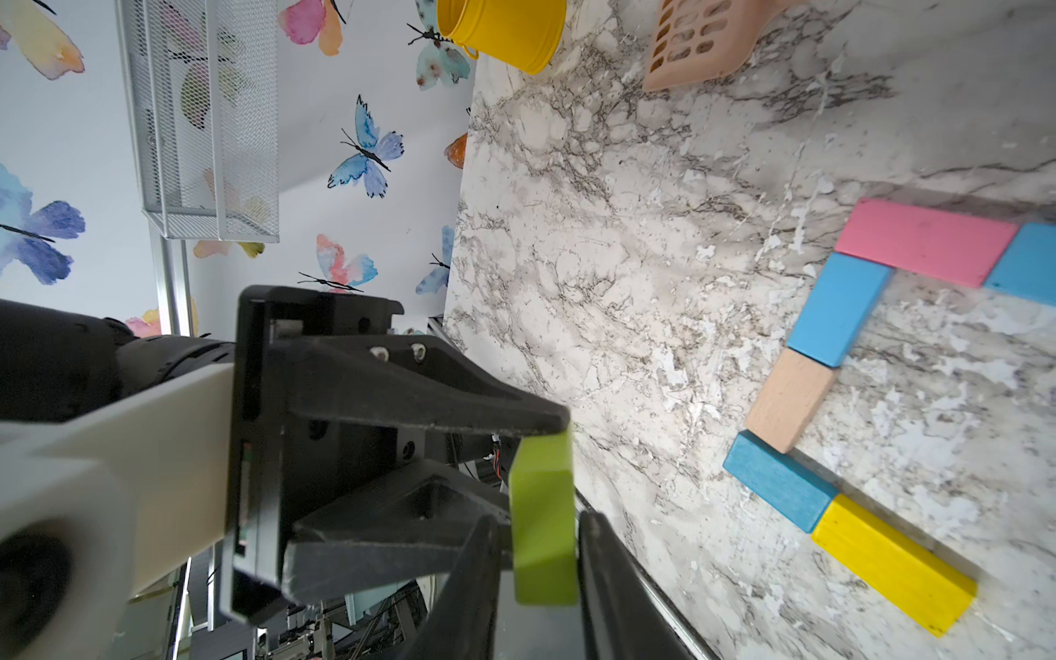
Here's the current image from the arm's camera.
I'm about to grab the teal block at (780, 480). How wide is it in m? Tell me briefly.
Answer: I'd say 0.032 metres.
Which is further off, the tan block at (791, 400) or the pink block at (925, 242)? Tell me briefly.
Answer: the tan block
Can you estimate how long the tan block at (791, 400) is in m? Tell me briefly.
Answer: About 0.058 metres, I think.
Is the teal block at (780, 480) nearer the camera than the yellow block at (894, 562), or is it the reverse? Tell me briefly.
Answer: the yellow block
